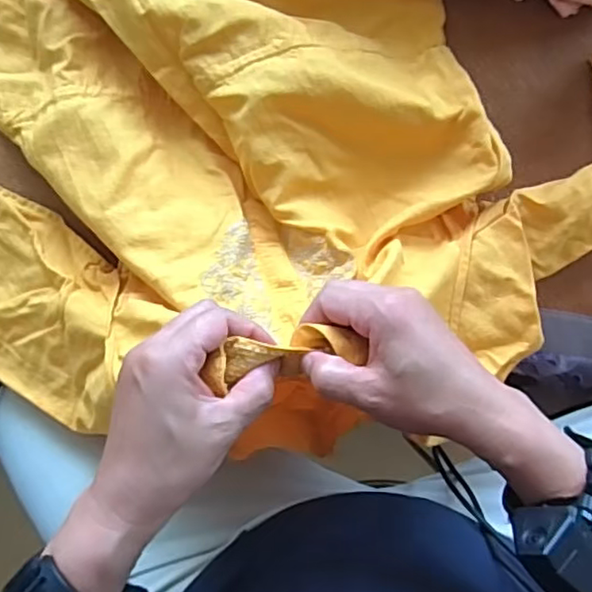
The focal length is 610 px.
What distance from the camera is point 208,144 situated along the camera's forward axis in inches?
21.32

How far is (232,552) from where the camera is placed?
47.6 cm

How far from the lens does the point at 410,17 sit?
21.13 inches

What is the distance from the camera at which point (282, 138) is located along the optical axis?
0.493 metres

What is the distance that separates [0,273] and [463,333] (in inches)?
16.10

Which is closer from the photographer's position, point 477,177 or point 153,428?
point 153,428

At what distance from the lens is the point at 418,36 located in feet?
1.762

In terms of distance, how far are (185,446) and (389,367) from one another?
112 millimetres

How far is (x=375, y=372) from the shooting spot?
328 mm

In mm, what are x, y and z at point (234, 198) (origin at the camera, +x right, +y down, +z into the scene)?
(-50, -83, 513)

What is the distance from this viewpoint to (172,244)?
1.619ft

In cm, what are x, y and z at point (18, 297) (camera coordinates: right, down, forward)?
(-23.9, 0.0, 54.7)

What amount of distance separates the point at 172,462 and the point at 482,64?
0.446m

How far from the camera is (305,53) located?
48.4cm

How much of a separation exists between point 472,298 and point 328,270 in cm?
11.7

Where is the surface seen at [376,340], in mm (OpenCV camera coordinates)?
(45, 23, 327)

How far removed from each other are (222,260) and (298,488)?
0.693 feet

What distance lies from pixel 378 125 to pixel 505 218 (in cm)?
12.9

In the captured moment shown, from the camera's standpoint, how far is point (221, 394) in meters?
0.340

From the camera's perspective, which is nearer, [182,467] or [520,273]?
[182,467]
